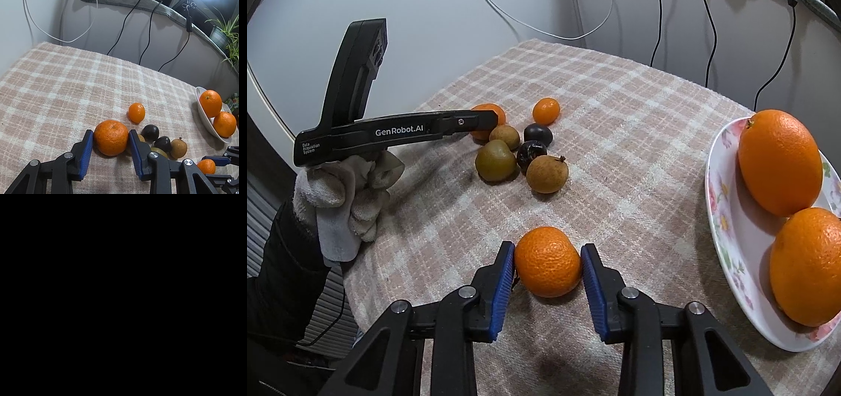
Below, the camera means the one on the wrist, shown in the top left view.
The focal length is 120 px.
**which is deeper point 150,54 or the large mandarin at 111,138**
point 150,54

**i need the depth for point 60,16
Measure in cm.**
around 30.6cm

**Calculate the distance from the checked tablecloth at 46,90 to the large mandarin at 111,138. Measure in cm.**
around 11.9cm

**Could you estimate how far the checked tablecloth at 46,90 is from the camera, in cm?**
around 14.9cm

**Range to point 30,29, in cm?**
around 17.6cm

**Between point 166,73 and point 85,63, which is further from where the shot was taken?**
point 166,73

